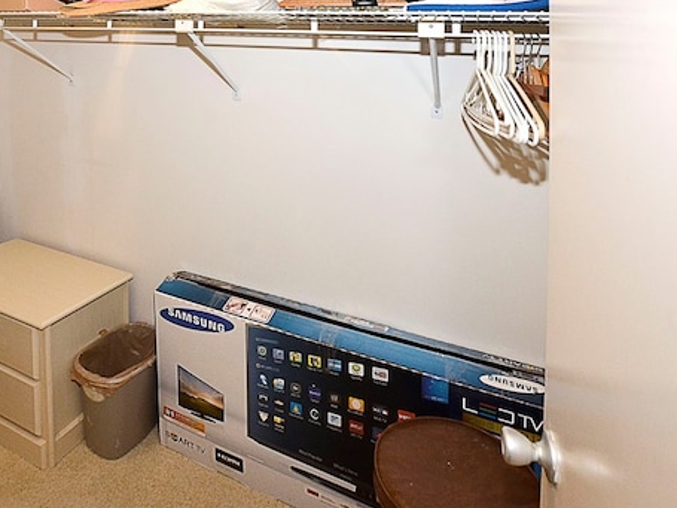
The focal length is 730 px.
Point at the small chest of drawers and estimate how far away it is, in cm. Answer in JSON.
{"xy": [20, 341], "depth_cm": 210.4}
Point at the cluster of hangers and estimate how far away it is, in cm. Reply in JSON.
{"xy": [508, 90], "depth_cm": 142.9}
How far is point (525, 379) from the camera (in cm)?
174.9
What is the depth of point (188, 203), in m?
2.260
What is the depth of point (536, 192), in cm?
172.4
